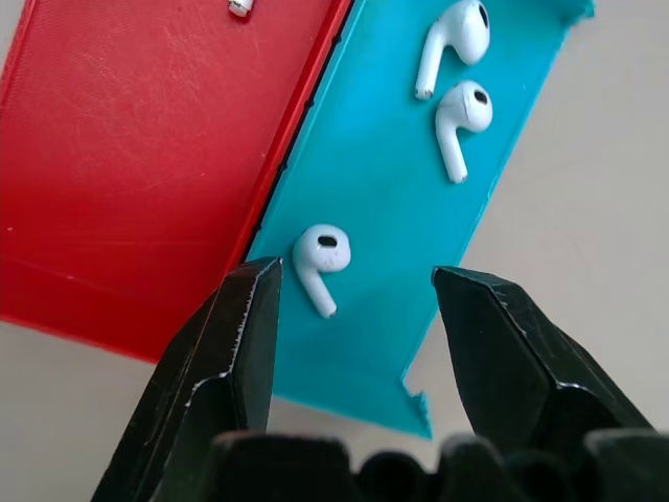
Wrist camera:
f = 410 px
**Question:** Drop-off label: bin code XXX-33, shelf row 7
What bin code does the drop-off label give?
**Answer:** The bin code on the label is XXX-33.

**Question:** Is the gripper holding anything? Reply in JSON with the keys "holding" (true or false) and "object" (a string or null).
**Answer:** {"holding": false, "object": null}

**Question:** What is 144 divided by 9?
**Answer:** 16

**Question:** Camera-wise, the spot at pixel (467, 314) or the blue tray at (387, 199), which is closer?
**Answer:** The spot at pixel (467, 314).

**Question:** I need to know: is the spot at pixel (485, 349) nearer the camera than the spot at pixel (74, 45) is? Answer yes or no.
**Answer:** Yes.

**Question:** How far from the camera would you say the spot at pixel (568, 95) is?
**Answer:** Roughly 13.7cm.

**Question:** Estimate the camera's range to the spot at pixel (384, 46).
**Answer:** Roughly 12.8cm.

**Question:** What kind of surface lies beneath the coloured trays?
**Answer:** A plain, pale beige surface.

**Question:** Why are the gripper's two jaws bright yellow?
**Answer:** They aren't yellow; they're black.

